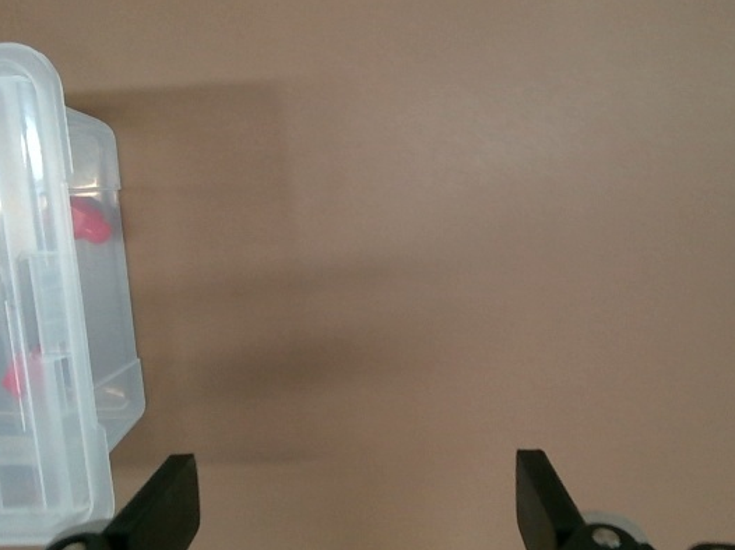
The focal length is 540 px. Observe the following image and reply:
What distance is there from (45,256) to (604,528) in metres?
0.44

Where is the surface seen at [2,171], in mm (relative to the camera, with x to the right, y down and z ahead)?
(-276, -79, 417)

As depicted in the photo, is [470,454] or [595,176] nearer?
[595,176]

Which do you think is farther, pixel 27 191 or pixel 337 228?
pixel 337 228

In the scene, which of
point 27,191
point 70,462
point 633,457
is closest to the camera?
point 27,191

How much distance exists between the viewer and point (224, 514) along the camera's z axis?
642mm

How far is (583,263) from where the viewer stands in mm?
557

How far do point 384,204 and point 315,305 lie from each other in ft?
0.43

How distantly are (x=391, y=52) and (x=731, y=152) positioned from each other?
360mm

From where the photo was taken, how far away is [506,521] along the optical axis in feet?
2.00

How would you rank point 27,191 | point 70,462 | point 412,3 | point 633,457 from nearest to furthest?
point 27,191, point 70,462, point 412,3, point 633,457

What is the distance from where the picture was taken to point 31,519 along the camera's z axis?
462mm

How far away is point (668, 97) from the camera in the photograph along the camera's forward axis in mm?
523

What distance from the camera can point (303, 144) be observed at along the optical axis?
22.30 inches

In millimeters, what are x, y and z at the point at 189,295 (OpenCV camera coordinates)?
(-195, 22, 604)

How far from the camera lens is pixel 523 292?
568mm

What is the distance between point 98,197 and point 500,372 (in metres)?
0.46

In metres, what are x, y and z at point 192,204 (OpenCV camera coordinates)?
(-0.188, -0.076, 0.588)

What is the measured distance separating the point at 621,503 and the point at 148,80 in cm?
69.1

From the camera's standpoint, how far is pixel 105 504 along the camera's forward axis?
0.46 m

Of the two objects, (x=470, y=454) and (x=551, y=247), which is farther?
(x=470, y=454)

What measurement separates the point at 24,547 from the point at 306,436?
1.209 ft

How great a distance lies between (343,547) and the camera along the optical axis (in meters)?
0.63
